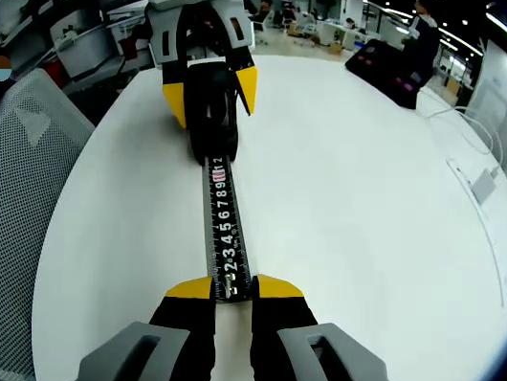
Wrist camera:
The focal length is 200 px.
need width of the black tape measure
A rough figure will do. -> 1 inch
